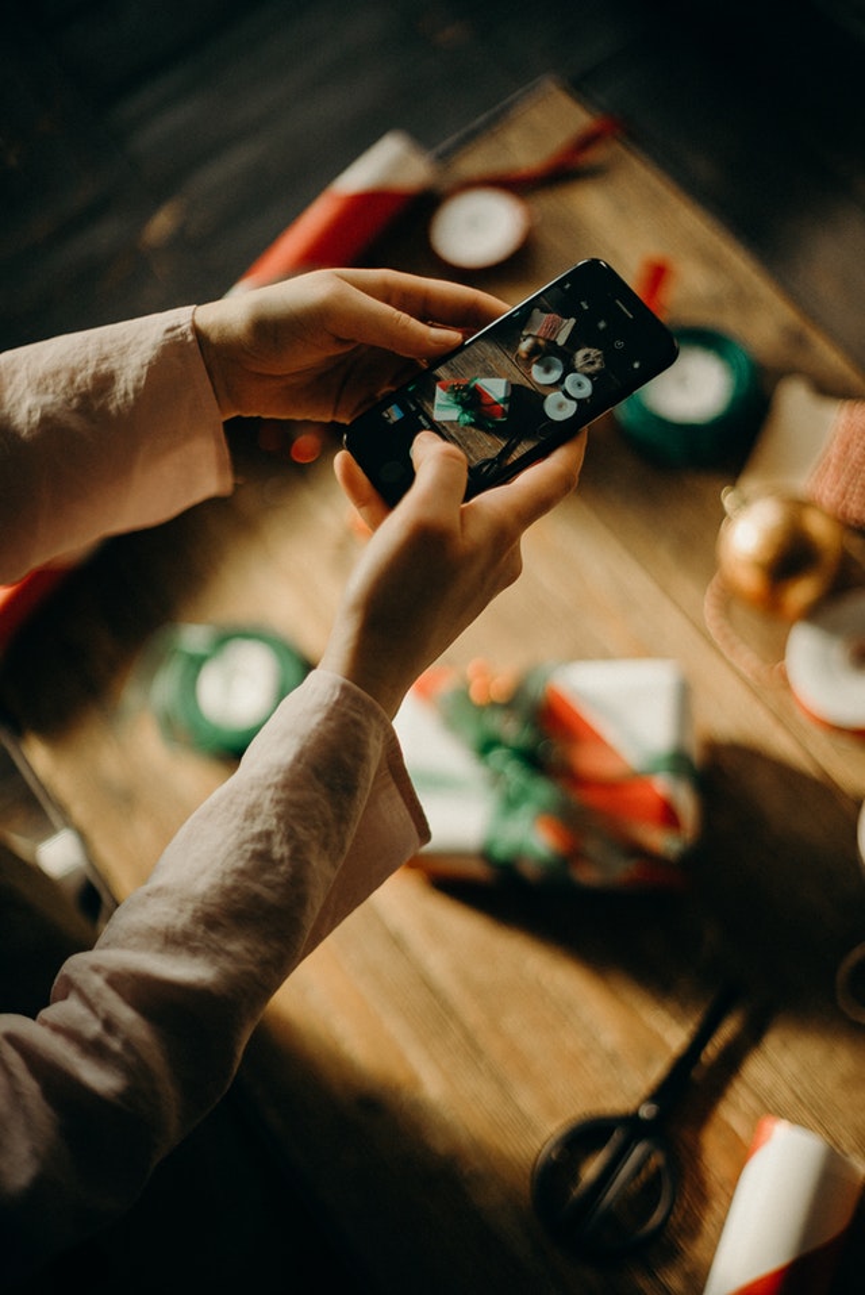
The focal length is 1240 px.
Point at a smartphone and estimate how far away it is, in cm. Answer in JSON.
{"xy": [519, 381], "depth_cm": 61.1}
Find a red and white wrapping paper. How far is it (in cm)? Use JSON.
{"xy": [349, 211], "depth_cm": 80.5}
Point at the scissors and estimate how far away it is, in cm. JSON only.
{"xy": [618, 1164], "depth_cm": 63.0}
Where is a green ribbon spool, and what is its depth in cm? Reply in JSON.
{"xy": [218, 684], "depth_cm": 71.7}
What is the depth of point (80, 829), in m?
0.719
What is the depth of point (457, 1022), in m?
0.667
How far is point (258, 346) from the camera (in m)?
0.594
